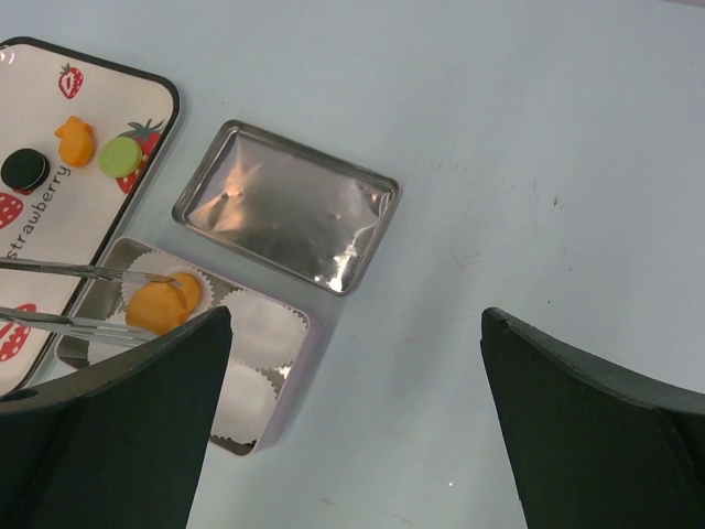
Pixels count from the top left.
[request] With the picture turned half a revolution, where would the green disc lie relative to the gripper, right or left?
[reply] Right.
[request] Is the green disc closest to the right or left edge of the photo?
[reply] Left.
